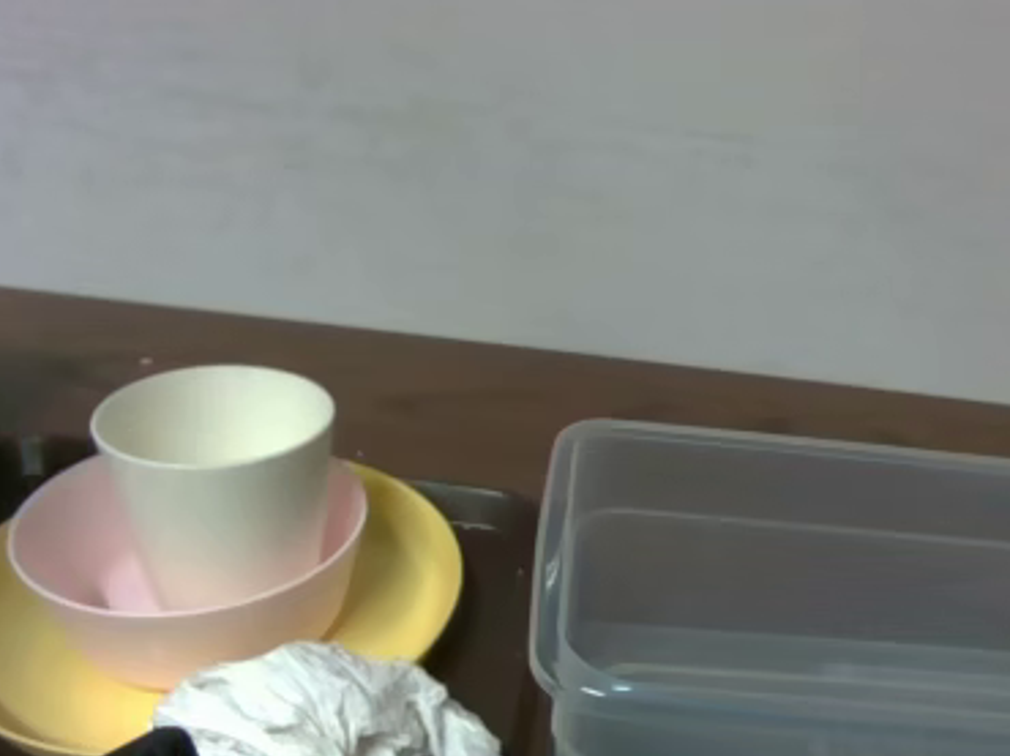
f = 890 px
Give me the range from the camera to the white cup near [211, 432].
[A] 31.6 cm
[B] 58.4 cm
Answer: A
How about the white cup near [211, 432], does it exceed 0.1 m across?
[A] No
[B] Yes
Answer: A
